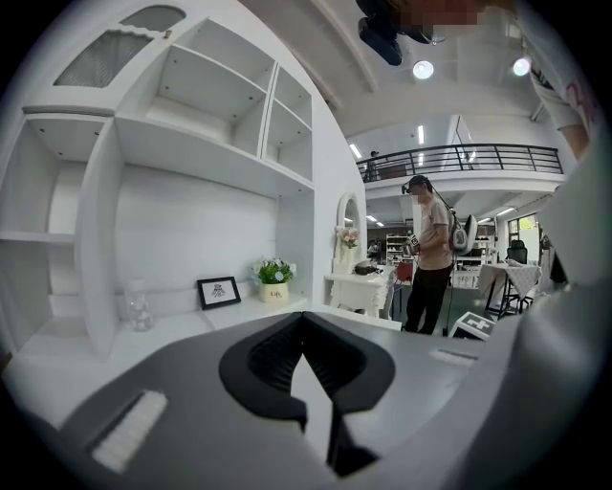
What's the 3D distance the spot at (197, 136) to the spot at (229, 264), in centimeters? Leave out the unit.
47.8
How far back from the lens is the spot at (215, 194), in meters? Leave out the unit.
0.519
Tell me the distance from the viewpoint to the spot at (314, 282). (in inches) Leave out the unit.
24.8
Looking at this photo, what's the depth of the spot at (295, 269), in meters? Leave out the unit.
0.598
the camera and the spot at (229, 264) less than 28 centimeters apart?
Nope.
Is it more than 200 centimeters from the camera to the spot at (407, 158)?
Yep.
